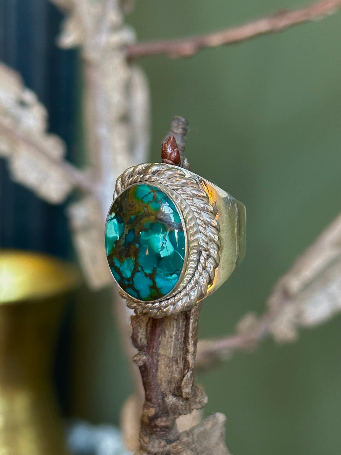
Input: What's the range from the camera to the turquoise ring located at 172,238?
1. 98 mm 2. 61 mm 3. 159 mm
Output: 1.
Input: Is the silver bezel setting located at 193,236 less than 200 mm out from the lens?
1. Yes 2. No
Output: 1.
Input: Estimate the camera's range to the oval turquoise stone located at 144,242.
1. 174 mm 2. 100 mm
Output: 2.
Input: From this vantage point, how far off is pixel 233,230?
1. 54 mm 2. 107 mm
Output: 2.
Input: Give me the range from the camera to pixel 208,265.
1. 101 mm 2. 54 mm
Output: 1.
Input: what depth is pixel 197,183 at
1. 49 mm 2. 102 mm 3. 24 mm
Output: 2.
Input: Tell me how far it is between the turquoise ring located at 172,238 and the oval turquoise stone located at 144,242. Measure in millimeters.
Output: 4 mm
